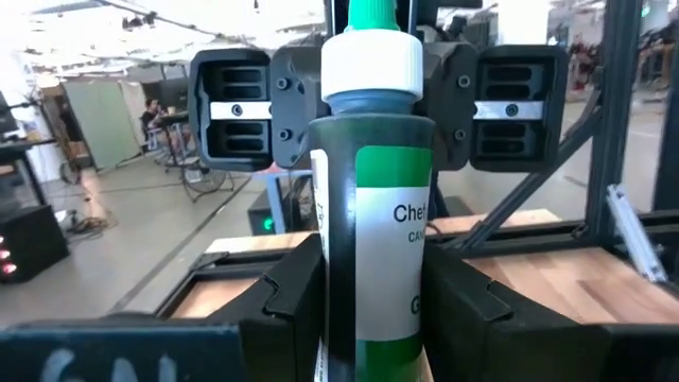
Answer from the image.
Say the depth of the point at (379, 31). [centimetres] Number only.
8.4

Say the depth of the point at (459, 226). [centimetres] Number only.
70.3

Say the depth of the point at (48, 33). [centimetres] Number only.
425.8

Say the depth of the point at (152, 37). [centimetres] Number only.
463.7

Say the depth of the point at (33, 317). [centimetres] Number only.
213.4

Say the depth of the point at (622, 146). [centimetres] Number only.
53.9

